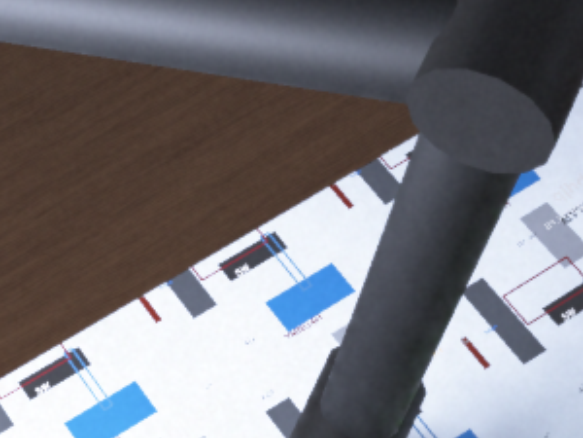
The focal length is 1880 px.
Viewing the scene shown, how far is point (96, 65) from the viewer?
240.1cm

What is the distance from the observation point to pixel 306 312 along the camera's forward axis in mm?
1289

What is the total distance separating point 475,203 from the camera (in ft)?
2.743

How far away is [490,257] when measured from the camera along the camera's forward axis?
130.5 centimetres
